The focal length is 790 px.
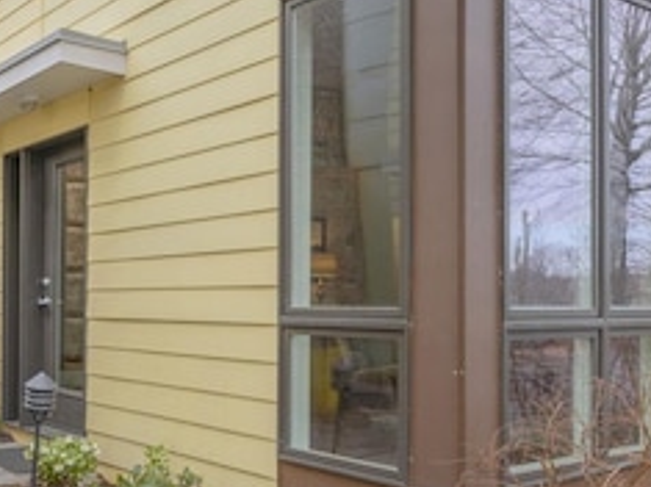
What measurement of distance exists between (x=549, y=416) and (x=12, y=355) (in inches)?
157

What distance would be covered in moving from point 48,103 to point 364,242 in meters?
3.02

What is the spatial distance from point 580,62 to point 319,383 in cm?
178

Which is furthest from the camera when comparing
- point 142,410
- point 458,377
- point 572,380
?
point 142,410

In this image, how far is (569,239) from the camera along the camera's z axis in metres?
3.66

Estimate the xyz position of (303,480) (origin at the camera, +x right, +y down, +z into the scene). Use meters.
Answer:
(-0.11, 1.04, 3.44)

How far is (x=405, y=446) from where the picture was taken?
309cm

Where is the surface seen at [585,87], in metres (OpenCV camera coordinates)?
(1.06, -0.66, 3.82)

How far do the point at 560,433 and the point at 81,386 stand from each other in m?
3.06

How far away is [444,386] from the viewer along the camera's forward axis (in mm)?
2994

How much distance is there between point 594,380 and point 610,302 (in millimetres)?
378

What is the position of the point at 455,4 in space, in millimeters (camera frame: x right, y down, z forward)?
(429, -858, 3119)

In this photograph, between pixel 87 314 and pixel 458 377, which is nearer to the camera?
pixel 458 377

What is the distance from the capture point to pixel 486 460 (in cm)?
301

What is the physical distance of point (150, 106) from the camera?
4432 mm

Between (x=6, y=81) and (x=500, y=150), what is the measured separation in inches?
128

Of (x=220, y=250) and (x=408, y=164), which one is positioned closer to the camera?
(x=408, y=164)

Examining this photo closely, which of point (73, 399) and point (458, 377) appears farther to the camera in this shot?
point (73, 399)

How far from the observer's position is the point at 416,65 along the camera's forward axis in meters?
3.20

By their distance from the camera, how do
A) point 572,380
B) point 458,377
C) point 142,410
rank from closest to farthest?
point 458,377, point 572,380, point 142,410

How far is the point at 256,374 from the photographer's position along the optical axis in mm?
3695

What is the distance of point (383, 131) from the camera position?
11.0ft

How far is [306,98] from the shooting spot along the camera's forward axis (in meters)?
3.63
